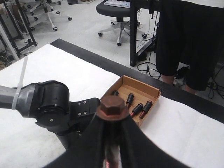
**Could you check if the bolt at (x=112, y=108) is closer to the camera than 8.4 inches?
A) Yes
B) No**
A) Yes

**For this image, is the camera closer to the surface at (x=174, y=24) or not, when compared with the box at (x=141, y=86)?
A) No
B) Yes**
A) No

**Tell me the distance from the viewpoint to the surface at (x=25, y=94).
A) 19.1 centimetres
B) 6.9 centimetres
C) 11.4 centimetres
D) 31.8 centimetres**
D) 31.8 centimetres

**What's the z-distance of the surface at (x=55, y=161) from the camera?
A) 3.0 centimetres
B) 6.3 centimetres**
B) 6.3 centimetres

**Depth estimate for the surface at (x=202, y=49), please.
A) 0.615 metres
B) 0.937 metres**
B) 0.937 metres

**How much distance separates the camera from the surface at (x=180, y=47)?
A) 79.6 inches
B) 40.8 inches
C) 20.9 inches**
B) 40.8 inches

